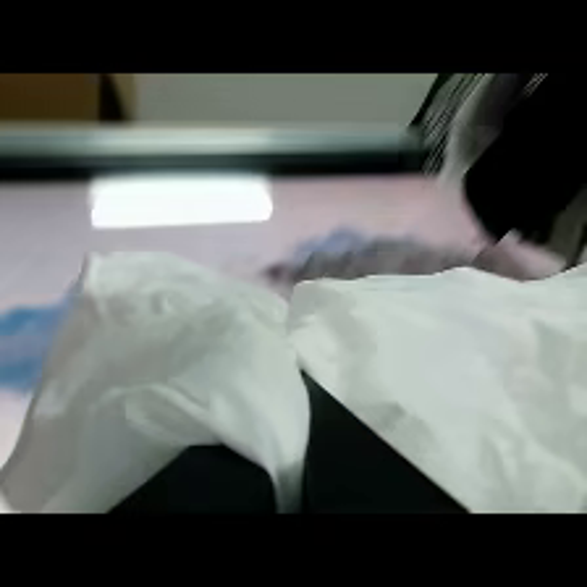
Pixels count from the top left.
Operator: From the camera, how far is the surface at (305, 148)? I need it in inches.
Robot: approximately 44.6 in
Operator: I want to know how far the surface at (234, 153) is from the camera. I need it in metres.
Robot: approximately 1.111 m
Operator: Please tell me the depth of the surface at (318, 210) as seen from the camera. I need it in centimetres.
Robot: approximately 103.6 cm
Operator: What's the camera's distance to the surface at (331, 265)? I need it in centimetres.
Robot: approximately 95.5 cm
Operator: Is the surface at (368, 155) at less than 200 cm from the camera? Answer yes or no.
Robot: yes
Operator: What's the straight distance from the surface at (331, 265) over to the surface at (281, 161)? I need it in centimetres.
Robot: approximately 27.0 cm
